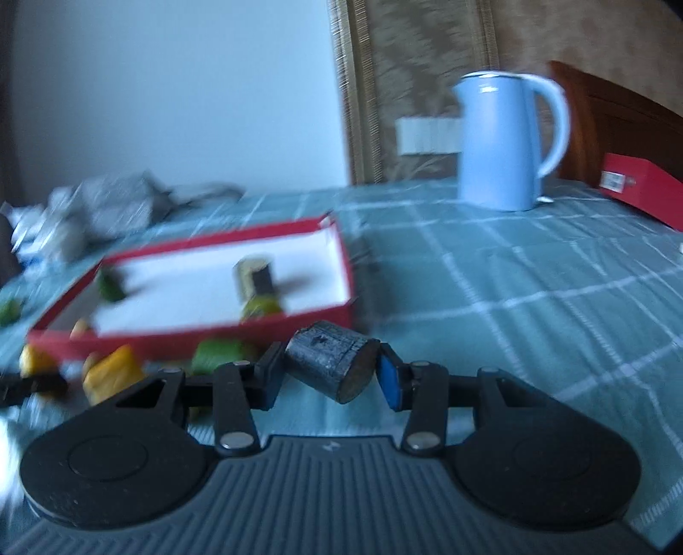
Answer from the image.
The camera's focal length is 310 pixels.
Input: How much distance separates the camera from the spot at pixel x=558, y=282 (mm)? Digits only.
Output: 256
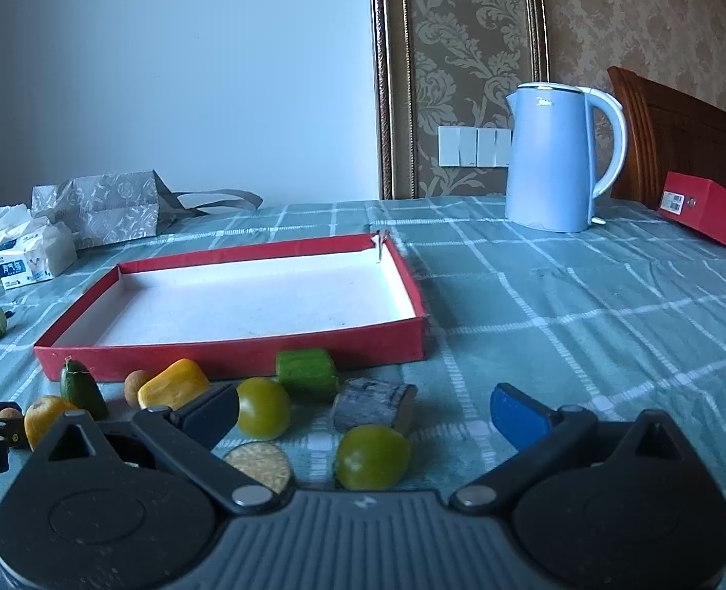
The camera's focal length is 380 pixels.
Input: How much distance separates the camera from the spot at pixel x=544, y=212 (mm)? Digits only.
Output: 540
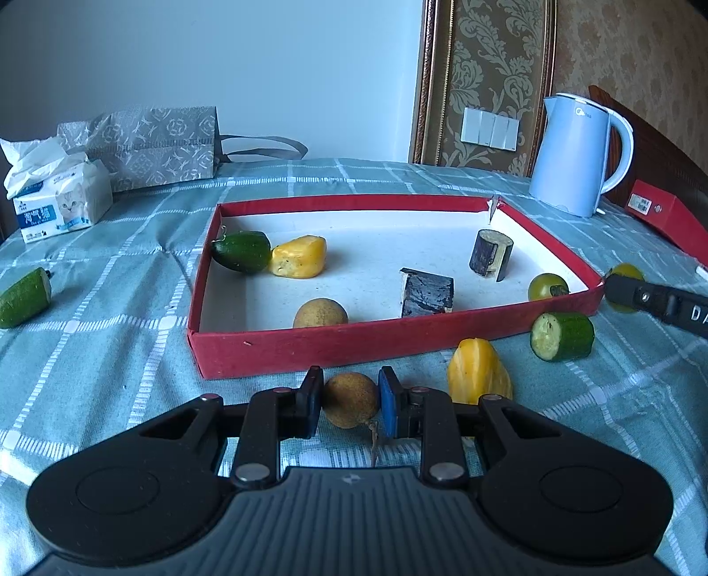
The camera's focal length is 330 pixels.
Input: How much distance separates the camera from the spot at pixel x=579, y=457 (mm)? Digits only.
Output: 55
